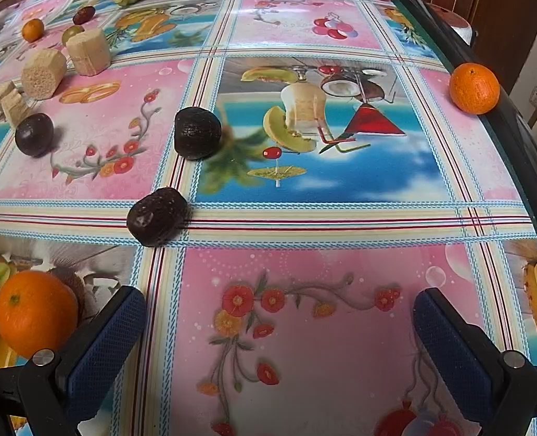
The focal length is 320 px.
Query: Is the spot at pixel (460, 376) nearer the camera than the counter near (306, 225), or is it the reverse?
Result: the spot at pixel (460, 376)
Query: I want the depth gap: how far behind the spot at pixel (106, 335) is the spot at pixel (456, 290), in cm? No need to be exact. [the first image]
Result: 3 cm farther.
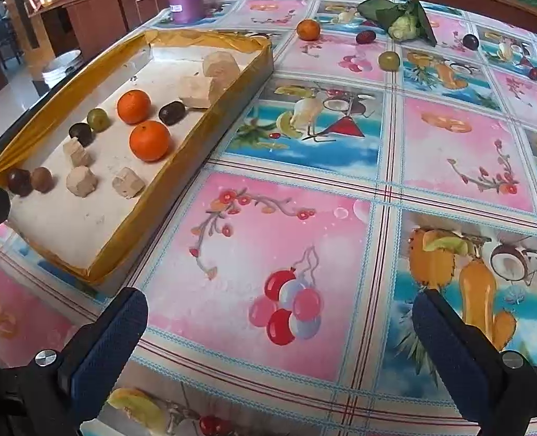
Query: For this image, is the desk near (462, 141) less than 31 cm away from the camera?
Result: yes
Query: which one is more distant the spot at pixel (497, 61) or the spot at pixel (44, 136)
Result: The spot at pixel (497, 61) is farther.
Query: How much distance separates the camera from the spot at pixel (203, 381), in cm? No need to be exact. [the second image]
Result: 15 cm, roughly.
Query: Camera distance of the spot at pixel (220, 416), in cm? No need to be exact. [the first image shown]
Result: Looks like 9 cm.
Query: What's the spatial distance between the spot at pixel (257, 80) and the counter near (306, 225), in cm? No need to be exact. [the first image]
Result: It comes to 11 cm.
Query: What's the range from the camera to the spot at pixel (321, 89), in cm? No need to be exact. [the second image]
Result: The spot at pixel (321, 89) sits about 30 cm away.
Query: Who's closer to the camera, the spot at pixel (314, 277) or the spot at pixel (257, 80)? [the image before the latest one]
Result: Looks like the spot at pixel (314, 277).
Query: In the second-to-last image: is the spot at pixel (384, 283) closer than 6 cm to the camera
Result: no
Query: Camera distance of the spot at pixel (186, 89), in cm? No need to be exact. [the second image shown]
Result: Looks like 27 cm.
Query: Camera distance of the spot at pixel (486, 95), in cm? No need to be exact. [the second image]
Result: The camera is 30 cm from the spot at pixel (486, 95).
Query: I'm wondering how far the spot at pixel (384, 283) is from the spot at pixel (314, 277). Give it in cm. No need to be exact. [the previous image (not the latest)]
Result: It's about 3 cm.
